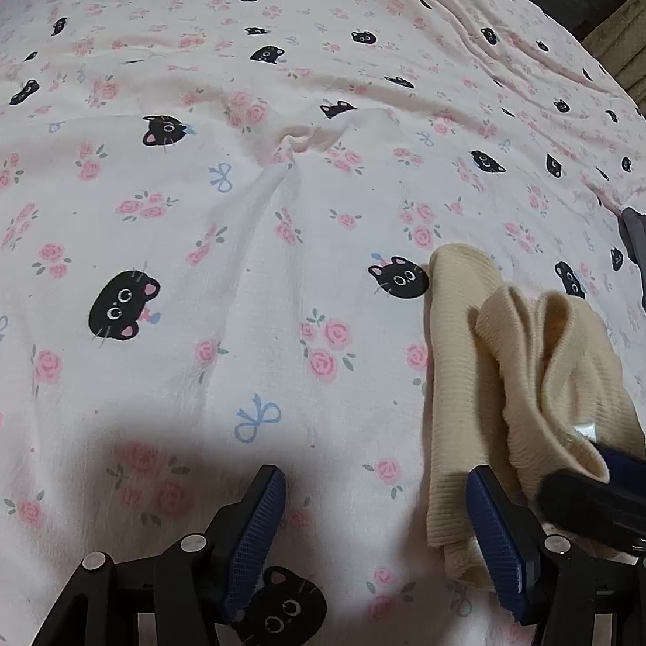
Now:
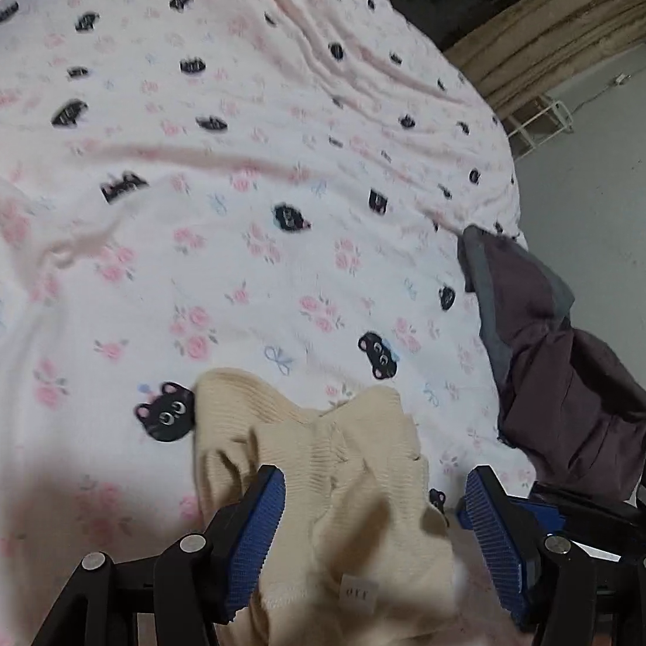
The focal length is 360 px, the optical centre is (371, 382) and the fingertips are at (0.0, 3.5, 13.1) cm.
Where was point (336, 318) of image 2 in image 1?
[535, 244]
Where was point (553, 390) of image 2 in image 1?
out of view
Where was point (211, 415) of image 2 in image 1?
[449, 281]
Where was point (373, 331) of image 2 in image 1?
[565, 263]
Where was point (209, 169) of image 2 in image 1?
[411, 111]
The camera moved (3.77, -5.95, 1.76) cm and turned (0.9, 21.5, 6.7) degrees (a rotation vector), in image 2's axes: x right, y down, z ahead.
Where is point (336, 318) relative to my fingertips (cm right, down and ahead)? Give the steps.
Same point in image 1: (535, 244)
Lens distortion: too large to triangulate
Depth by eye ≈ 23.2 cm
Right of the camera = (x - centre x) * depth / focal length = (336 - 371) * 23.2 / 360 = -2.3 cm
Down from the camera = (y - centre y) * depth / focal length = (318 - 382) * 23.2 / 360 = -4.1 cm
From the fingertips = (right, down, depth) - fingertips = (-2.3, -4.1, 23.2) - (0.0, 3.5, 13.1) = (-2.3, -7.6, 10.1) cm
Would the fingertips close on that exact spot? no
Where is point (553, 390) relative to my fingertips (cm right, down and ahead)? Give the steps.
Same point in image 1: out of view, so can't triangulate
Depth by eye ≈ 32.5 cm
Right of the camera ≈ 18.1 cm
Down from the camera ≈ 0.8 cm
From the fingertips = (right, down, depth) - fingertips = (18.1, 0.8, 32.5) - (0.0, 3.5, 13.1) = (18.1, -2.7, 19.4) cm
Would the fingertips close on that exact spot? no
